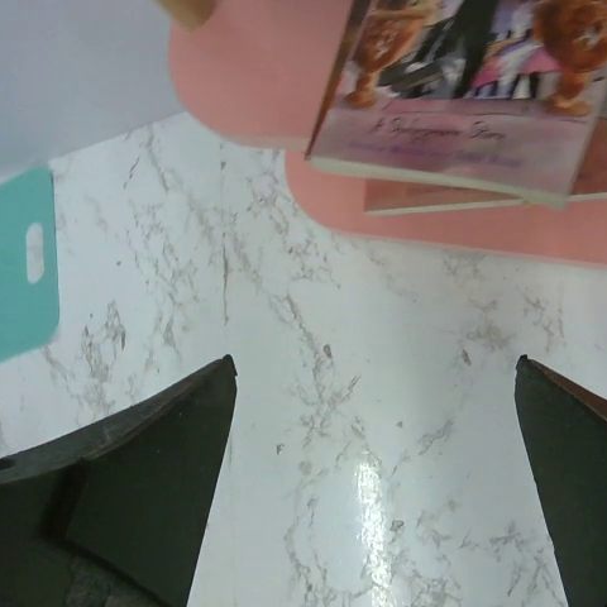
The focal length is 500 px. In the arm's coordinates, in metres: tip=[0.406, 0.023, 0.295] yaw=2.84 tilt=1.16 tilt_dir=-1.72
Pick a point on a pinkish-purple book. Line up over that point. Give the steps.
Pinkish-purple book: at (453, 94)
Spot straight below the gripper: (489, 416)
Offset right in the picture: about 0.022 m, ignoring height (the point only appears left of the landing spot because of the viewpoint)
Offset up in the picture: about 0.127 m
Picture right, in the arm's axes = (cos(yaw), sin(yaw)) = (cos(2.84), sin(2.84)) = (-0.955, 0.297)
Picture up, in the arm's axes = (-sin(yaw), cos(yaw)) = (-0.297, -0.955)
Move = offset right * picture right + offset up * picture up = 0.022 * (-0.955, 0.297) + 0.127 * (-0.297, -0.955) = (-0.059, -0.115) m
Goal = tip + move = (0.406, 0.023) + (-0.059, -0.115) = (0.347, -0.092) m
Length of the move = sqrt((-0.059)^2 + (-0.115)^2) = 0.129 m
Lined up before the move (within 0.02 m)? 0.129 >= 0.02, so no
